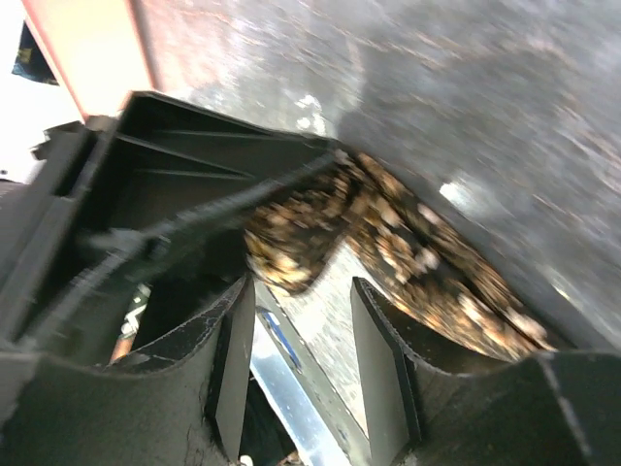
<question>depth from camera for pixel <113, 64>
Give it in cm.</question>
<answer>36.3 cm.</answer>
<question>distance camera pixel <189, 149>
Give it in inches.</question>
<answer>5.7 in.</answer>
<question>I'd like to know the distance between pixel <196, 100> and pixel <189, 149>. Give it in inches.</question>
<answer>7.3 in.</answer>
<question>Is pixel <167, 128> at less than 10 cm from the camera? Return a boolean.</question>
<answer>False</answer>
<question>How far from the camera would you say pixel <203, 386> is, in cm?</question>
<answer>7.2 cm.</answer>
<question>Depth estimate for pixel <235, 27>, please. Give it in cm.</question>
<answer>19.6 cm.</answer>
